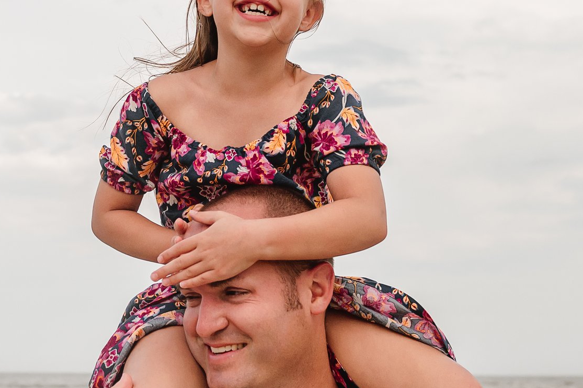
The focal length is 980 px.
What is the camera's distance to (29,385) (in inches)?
1079

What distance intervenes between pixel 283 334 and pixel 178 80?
1.06 meters

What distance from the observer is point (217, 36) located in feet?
11.3

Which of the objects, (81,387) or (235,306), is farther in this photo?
(81,387)

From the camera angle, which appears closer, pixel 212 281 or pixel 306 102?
pixel 212 281

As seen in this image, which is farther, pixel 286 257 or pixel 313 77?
pixel 313 77

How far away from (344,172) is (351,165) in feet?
0.12

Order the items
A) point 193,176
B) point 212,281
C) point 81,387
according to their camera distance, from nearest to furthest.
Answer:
point 212,281 < point 193,176 < point 81,387

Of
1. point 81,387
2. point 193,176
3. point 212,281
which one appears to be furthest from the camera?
point 81,387

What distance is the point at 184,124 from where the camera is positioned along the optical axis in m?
3.14

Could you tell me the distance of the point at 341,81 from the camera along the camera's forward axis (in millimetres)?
3144

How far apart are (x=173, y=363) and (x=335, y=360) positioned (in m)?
0.50

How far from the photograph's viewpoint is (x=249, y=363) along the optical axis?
259 centimetres

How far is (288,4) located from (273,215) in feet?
2.54

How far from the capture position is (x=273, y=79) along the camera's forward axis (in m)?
3.17

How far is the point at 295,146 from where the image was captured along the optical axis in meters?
3.04

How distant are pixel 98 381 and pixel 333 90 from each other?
44.8 inches

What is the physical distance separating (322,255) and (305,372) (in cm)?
35

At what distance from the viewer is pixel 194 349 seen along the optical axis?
2680 mm

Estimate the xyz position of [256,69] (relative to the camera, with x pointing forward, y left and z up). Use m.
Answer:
(3.13, 0.11, 0.40)

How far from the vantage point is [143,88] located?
3.27 meters

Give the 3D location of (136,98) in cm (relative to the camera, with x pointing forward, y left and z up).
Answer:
(324, 52, 32)

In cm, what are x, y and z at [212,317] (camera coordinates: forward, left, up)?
(255, 21, -32)
